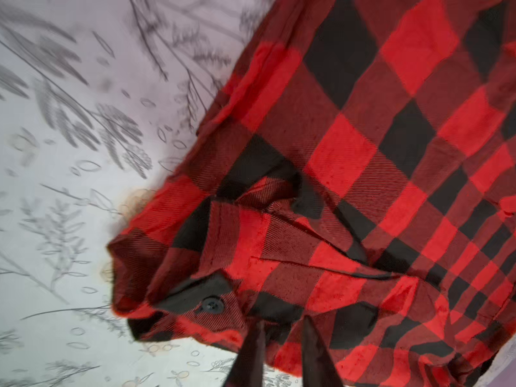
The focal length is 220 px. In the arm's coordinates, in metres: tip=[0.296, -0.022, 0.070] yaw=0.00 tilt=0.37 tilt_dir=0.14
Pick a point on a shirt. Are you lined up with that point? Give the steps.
Shirt: at (375, 198)
Going straight down, the gripper lands at: (256, 257)
Gap right in the picture ≈ 0.092 m
Gap up in the picture ≈ 0.022 m
Picture right, in the arm's axes = (cos(yaw), sin(yaw)) = (cos(0.00), sin(0.00)) = (1.000, 0.000)
Picture up, in the arm's axes = (-sin(yaw), cos(yaw)) = (0.000, 1.000)
Move = gap right × picture right + gap up × picture up = 0.092 × (1.000, 0.000) + 0.022 × (0.000, 1.000) = (0.092, 0.022) m
New position = tip + move = (0.296, -0.022) + (0.092, 0.022) = (0.388, 0.000) m
Distance to move = √(0.092² + 0.022²) = 0.095 m
Lined up (within 0.02 m)? 0.095 ≥ 0.02, so no
